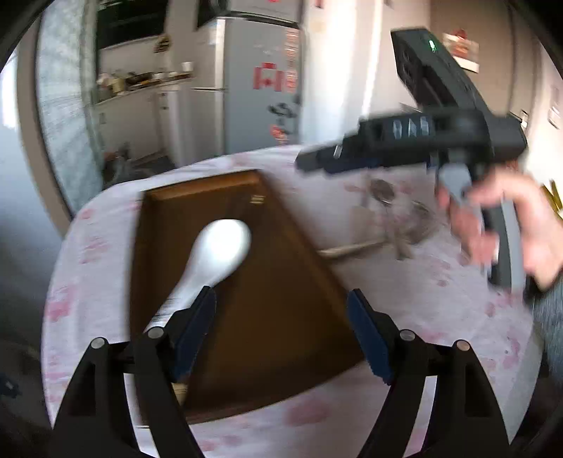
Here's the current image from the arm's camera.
Operator: Is the spot at pixel (315, 98) further away from the camera than the spot at pixel (359, 235)? Reply YES or NO.
Robot: YES
Operator: What's the distance to the spot at pixel (131, 302) from the camera position?
Robot: approximately 13.9 cm
Operator: Please estimate how far the spot at pixel (202, 247) lies from the spot at pixel (248, 122).
Robot: approximately 79.8 cm
Operator: Determine the distance from the spot at pixel (276, 376) to the spot at pixel (131, 302).
Robot: approximately 12.7 cm
Operator: Can you tell how far the spot at pixel (248, 122) is from the camera?
Robot: approximately 81.8 cm
Operator: Please estimate how far the spot at pixel (359, 235) lies from the spot at pixel (315, 98).
Robot: approximately 87.3 cm
